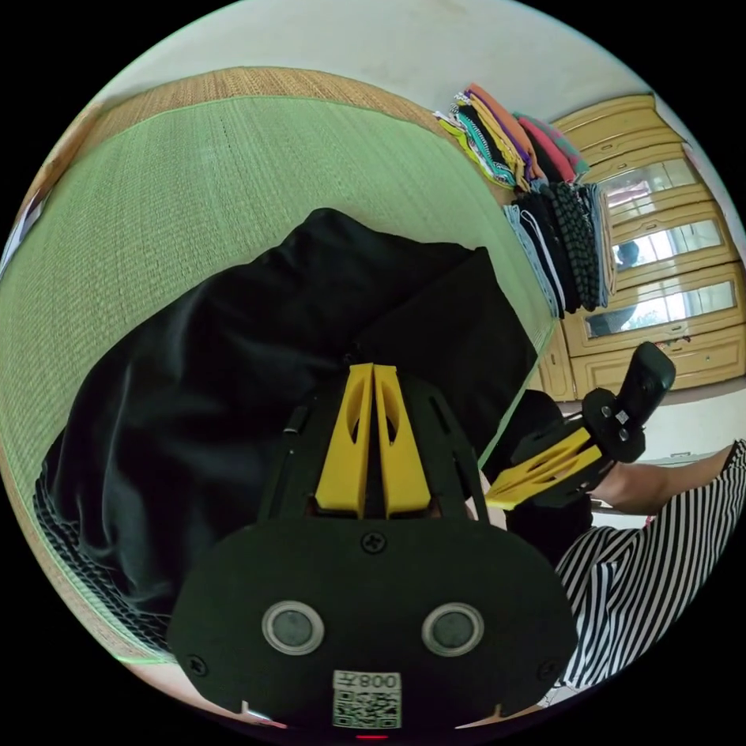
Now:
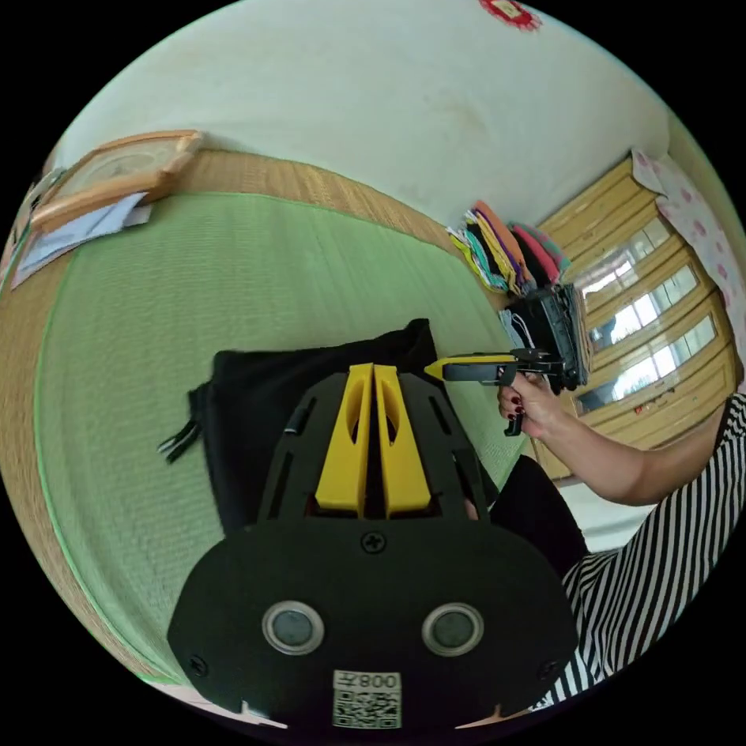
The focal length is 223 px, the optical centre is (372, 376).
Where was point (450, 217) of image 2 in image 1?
[437, 101]
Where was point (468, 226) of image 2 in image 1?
[460, 108]
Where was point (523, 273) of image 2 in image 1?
[533, 167]
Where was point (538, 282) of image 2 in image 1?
[551, 180]
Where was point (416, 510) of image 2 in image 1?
on the gripper
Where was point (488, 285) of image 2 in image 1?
[490, 176]
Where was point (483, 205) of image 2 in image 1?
[478, 89]
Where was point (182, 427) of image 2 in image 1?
[70, 421]
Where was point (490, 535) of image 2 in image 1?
on the gripper
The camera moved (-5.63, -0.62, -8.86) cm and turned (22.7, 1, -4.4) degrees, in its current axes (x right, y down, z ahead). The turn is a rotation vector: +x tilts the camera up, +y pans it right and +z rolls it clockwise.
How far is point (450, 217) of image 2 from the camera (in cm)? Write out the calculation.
Same point in image 1: (437, 101)
Lens distortion: too large to triangulate
Depth ≈ 67.8 cm
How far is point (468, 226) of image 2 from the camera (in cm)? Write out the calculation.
Same point in image 1: (460, 108)
Lens distortion: too large to triangulate
Depth ≈ 61.6 cm
